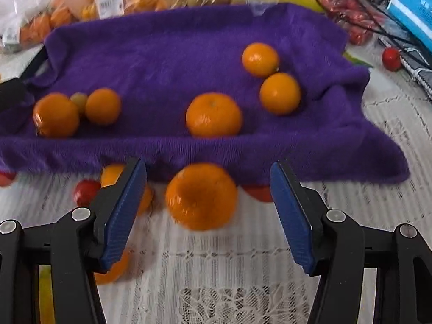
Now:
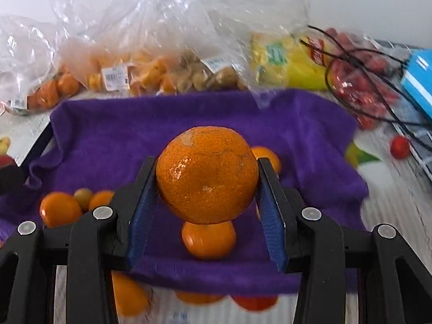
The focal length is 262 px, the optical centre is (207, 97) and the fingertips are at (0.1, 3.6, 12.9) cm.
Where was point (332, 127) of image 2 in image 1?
[326, 34]
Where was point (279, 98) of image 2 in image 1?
[273, 9]
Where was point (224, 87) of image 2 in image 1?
[219, 3]
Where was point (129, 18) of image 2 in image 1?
out of view
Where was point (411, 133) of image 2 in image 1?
[401, 47]
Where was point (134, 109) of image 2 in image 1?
[130, 26]
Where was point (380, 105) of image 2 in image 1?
[369, 22]
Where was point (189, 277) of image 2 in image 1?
[195, 157]
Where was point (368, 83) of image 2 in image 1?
[356, 4]
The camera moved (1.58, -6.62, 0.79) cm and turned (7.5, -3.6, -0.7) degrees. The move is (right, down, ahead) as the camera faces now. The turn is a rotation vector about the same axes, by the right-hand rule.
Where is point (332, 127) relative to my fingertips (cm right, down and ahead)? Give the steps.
In image 1: (326, 34)
Lens distortion: too large to triangulate
Estimated depth ≈ 25.6 cm
Right of the camera ≈ 13.4 cm
Down from the camera ≈ 3.2 cm
Offset = (right, down, depth) - fingertips = (13.4, 3.2, 25.6) - (0.1, 3.6, 12.9) = (13.3, -0.4, 12.7) cm
Would the fingertips close on that exact spot? no
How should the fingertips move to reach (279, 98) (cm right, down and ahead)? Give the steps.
In image 1: (273, 9)
Lens distortion: too large to triangulate
Estimated depth ≈ 29.4 cm
Right of the camera ≈ 8.3 cm
Down from the camera ≈ 0.1 cm
Offset = (right, down, depth) - fingertips = (8.3, 0.1, 29.4) - (0.1, 3.6, 12.9) = (8.2, -3.5, 16.5) cm
Would the fingertips close on that exact spot? no
